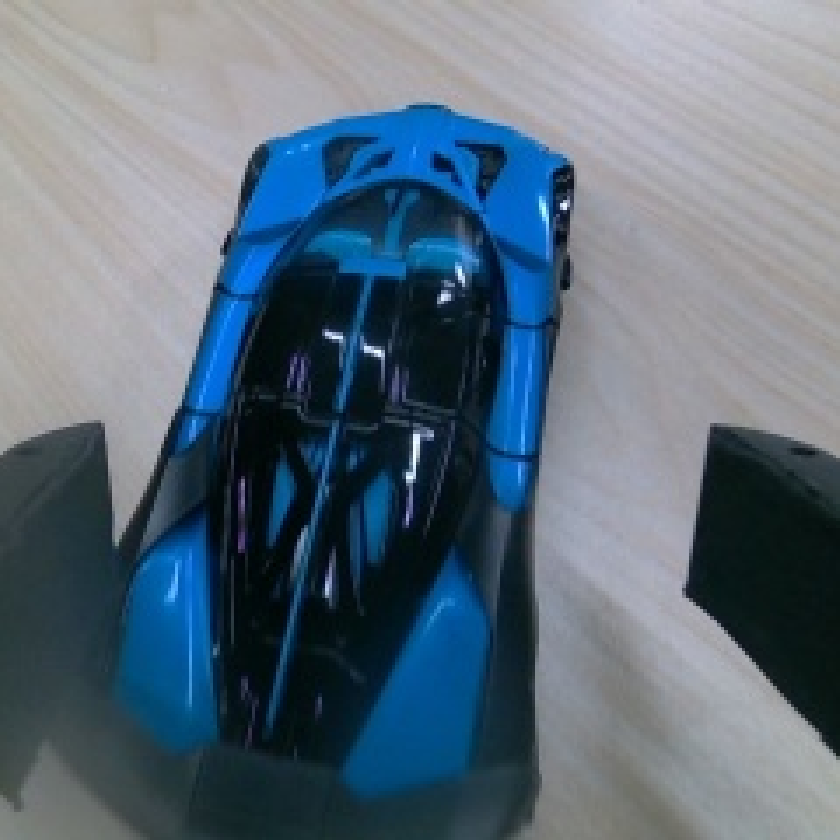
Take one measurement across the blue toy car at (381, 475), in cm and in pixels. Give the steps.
Actual size: about 5.9 cm
Opposite edges: (163, 462), (534, 485)
Size in pixels = sqrt((534 - 163)^2 + (485 - 462)^2) = 372 px
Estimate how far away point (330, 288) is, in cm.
13.1
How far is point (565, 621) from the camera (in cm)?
13.2
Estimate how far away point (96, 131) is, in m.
0.207
